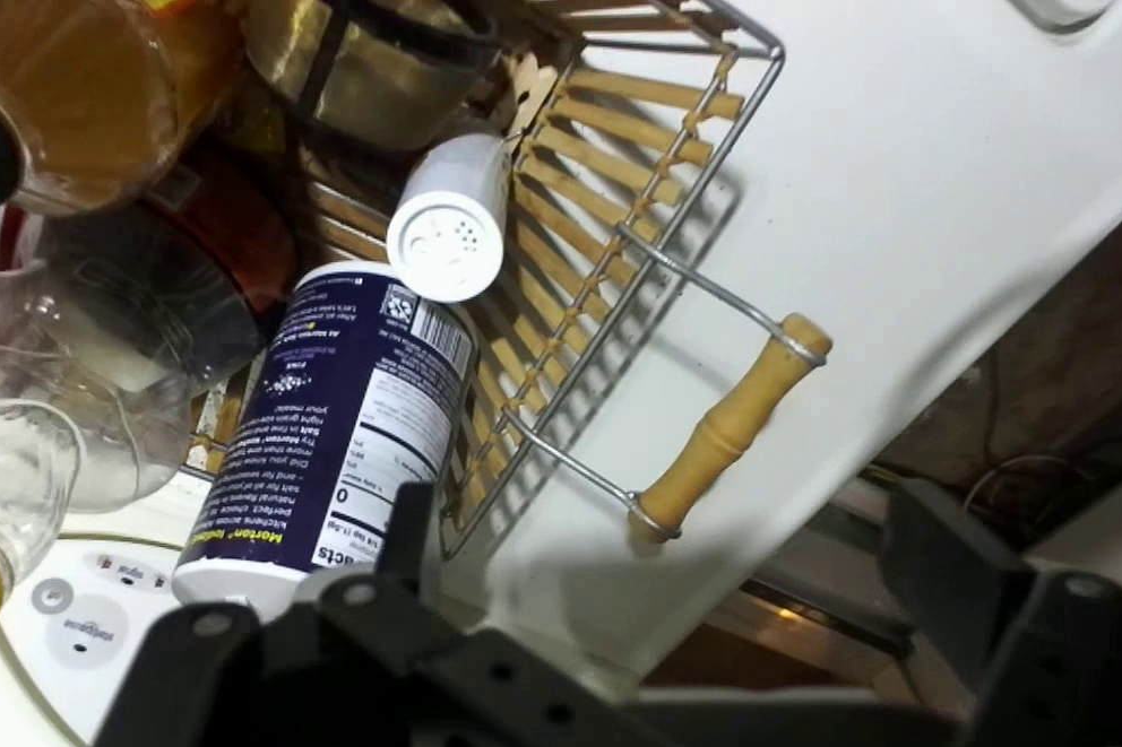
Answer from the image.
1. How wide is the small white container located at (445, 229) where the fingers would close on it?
38 millimetres.
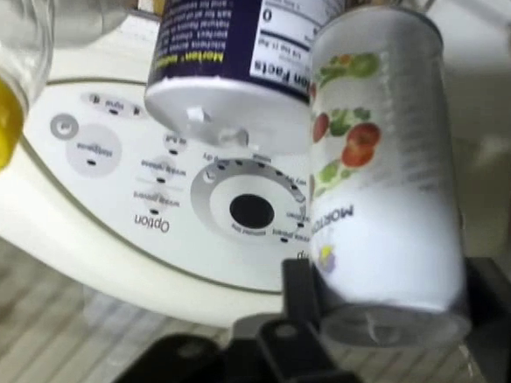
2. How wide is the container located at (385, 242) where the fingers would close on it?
38 millimetres.
